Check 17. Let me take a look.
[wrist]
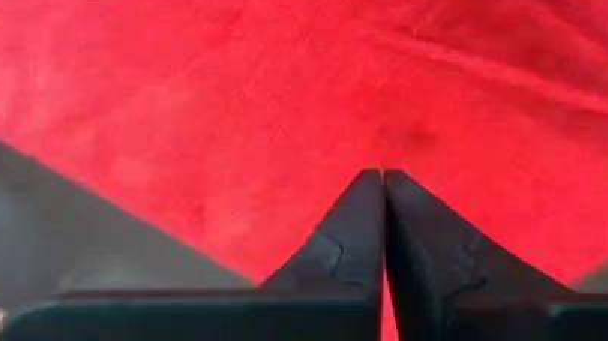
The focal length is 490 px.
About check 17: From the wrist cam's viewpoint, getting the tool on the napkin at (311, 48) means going up.
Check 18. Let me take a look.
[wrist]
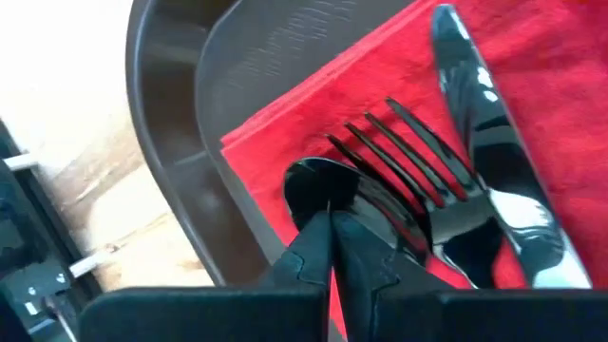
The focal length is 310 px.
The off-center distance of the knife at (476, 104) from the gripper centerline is 1.3 inches right.
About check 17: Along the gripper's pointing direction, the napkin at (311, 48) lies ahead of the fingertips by 1.0 inches.
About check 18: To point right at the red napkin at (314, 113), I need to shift 0.3 inches left and 1.6 inches up.
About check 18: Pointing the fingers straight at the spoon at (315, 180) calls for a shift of 0.3 inches left and 0.7 inches up.
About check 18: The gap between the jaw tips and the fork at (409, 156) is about 1.4 inches.
